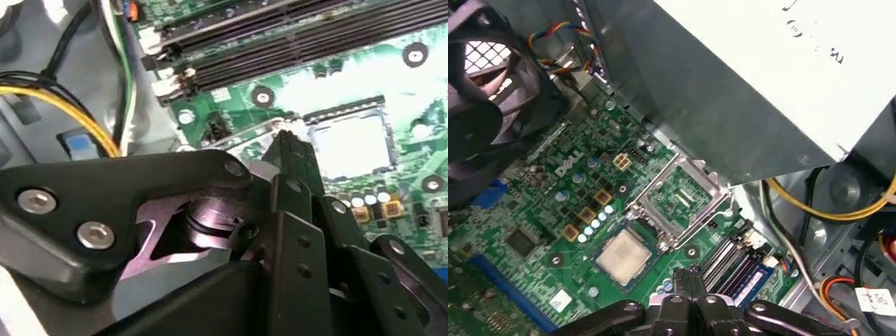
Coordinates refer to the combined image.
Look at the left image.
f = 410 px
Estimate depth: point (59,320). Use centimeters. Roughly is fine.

Approximately 7 centimeters

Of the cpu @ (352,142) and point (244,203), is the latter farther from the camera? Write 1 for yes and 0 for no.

0

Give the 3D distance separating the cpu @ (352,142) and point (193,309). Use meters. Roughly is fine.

Approximately 0.16 meters

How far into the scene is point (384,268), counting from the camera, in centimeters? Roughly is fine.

Approximately 9 centimeters

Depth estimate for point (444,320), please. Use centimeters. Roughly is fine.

Approximately 10 centimeters

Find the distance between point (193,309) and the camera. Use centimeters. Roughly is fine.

Approximately 7 centimeters

